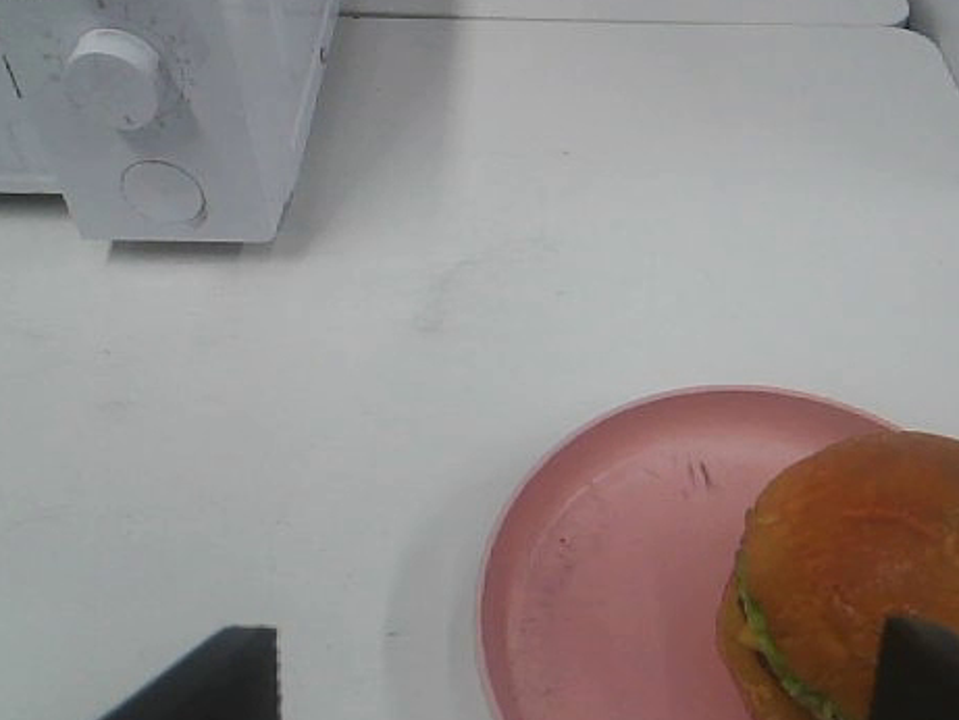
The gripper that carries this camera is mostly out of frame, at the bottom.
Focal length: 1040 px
Q: The burger at (908, 564) closer than 10 inches to the fingertips?
A: yes
Q: Along the gripper's pointing direction, would the pink plate at (608, 612) lie beyond a 6.5 inches advance?
A: yes
Q: Tell me which way, left or right, the TCP should go for the pink plate at (608, 612).
A: right
